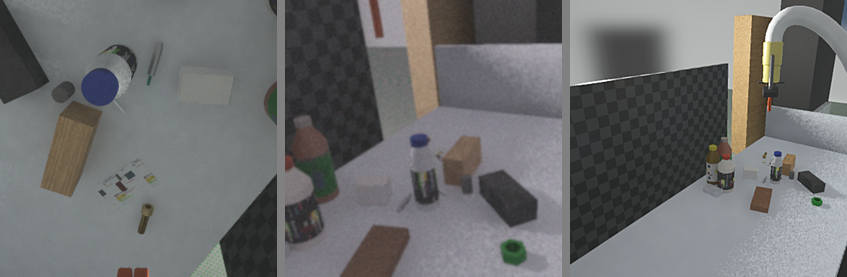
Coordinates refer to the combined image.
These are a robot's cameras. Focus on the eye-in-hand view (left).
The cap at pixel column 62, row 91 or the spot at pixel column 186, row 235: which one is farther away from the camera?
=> I think the spot at pixel column 186, row 235.
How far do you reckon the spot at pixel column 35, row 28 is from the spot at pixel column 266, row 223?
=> Roughly 30.1 inches.
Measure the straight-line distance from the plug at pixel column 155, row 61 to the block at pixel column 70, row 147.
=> They're about 5.8 inches apart.
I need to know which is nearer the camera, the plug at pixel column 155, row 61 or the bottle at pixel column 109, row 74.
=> The bottle sits closer.
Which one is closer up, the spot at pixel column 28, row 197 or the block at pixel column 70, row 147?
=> Pretty sure it's the block at pixel column 70, row 147.
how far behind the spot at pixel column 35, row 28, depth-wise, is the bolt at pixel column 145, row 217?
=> The bolt at pixel column 145, row 217 sits 3.4 inches further back.
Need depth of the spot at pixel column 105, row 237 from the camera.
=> 19.4 inches.
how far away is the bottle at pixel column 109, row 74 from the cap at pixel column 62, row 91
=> 5.3 inches or so.
